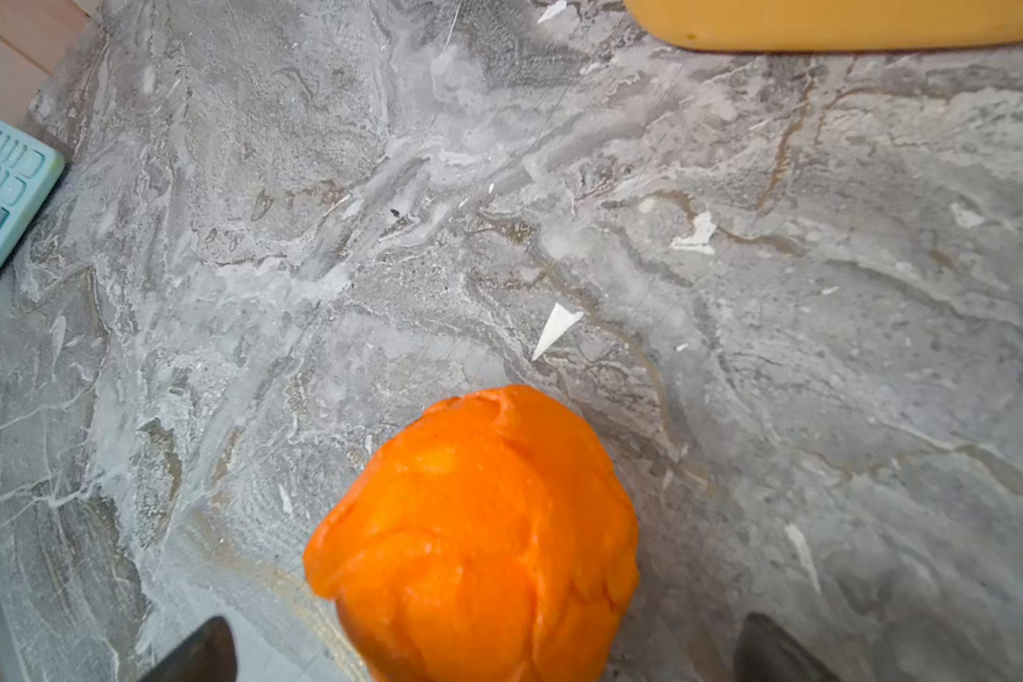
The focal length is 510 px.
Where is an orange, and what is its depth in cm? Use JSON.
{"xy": [475, 568], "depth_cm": 8.3}
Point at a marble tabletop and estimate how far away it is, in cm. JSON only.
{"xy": [900, 300], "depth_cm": 12.4}
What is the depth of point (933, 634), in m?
0.10
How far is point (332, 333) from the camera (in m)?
0.20
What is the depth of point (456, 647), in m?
0.08
